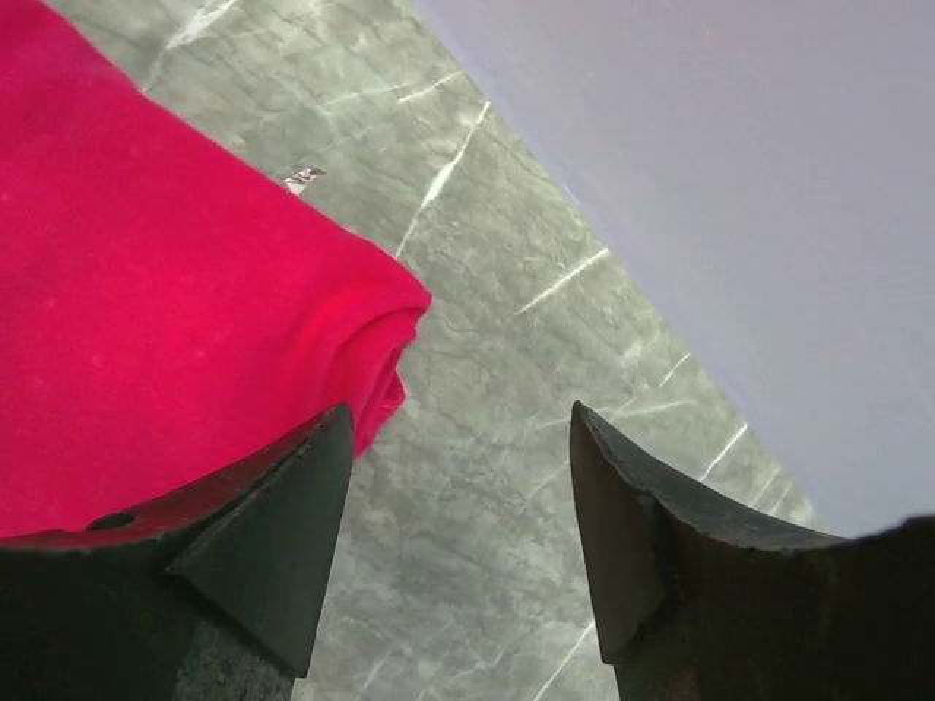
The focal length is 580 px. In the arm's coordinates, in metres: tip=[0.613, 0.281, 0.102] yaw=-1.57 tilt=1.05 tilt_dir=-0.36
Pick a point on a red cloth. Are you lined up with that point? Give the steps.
Red cloth: at (190, 313)
Going straight down, the gripper lands at: (382, 412)
Error right in the picture ≈ -0.060 m
Error up in the picture ≈ 0.029 m
Picture right, in the arm's axes = (cos(yaw), sin(yaw)) = (cos(-1.57), sin(-1.57)) = (0.001, -1.000)
Picture up, in the arm's axes = (-sin(yaw), cos(yaw)) = (1.000, 0.001)
Move = error right * picture right + error up * picture up = -0.060 * (0.001, -1.000) + 0.029 * (1.000, 0.001) = (0.029, 0.060) m
New position = tip + move = (0.613, 0.281) + (0.029, 0.060) = (0.642, 0.341) m
Distance to move = sqrt(0.029^2 + 0.060^2) = 0.067 m
Lined up (within 0.02 m)? 0.067 >= 0.02, so no
